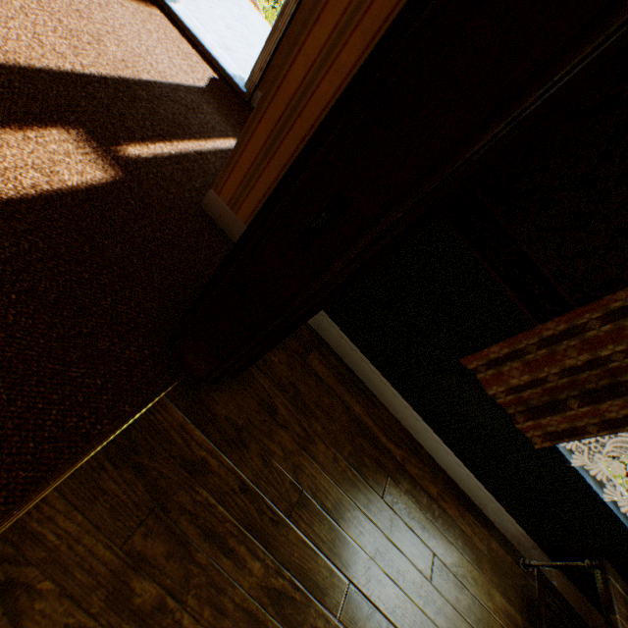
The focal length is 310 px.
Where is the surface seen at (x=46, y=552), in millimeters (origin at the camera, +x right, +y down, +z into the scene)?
(-837, 748, 983)

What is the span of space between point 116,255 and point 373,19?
1.58m

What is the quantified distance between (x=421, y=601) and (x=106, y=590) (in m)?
1.58

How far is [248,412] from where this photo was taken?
64.1 inches

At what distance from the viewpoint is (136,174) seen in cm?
195

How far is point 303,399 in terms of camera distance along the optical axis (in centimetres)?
188

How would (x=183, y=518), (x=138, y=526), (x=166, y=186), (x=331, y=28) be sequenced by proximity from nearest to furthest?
(x=138, y=526) < (x=183, y=518) < (x=331, y=28) < (x=166, y=186)

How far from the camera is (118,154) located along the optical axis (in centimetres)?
193

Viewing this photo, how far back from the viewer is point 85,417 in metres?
1.21

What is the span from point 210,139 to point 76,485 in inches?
99.8

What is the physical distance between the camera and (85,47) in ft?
7.29

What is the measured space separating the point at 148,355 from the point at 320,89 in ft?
4.92

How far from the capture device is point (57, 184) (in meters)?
1.60

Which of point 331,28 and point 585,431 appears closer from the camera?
point 331,28

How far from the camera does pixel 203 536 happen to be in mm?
1251

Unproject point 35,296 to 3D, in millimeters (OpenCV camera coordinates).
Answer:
(-1152, -71, 1301)

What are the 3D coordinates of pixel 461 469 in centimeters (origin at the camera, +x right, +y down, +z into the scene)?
(108, 113, 229)

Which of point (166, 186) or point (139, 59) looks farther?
point (139, 59)

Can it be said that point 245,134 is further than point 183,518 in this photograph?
Yes

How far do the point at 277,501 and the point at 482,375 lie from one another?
1.28 m

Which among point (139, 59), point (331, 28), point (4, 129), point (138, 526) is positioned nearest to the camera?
point (138, 526)

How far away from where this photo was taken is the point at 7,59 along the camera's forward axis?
5.83 ft

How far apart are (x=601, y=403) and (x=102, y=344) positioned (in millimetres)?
2338
